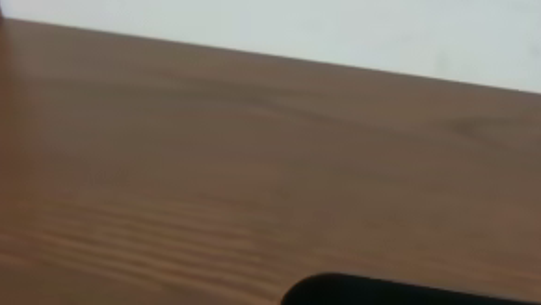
**Question:** Please tell me the depth of pixel column 263, row 23 as seen from the camera. Answer in a sentence.
**Answer:** Pixel column 263, row 23 lies at roughly 63.7 centimeters from the camera.

**Question:** Find the difference in distance from the camera, pixel column 129, row 177 versus pixel column 307, row 248. Answer in a sentence.
**Answer:** The depth of pixel column 129, row 177 exceeds that of pixel column 307, row 248 by 8.1 centimeters.

**Question:** How far back from the lens is pixel column 73, row 261? Answer in a sentence.
**Answer:** The estimated depth of pixel column 73, row 261 from the camera is 38.4 centimeters.

**Question:** I need to know: is pixel column 292, row 266 nearer the camera than pixel column 450, row 53 is?
**Answer:** yes

**Question:** Need depth of pixel column 162, row 274 from the camera. Answer in a sentence.
**Answer:** Relative to the camera, pixel column 162, row 274 sits at a depth of 36.8 centimeters.

**Question:** Next, the distance between pixel column 129, row 177 and pixel column 263, row 23. Answer in a sentence.
**Answer:** A straight line from pixel column 129, row 177 to pixel column 263, row 23 would be 25.0 centimeters long.

**Question:** What's the spatial distance between pixel column 292, row 266 and pixel column 73, row 261? Answer in a sentence.
**Answer:** Measured point to point, pixel column 292, row 266 and pixel column 73, row 261 are 12.8 centimeters apart.

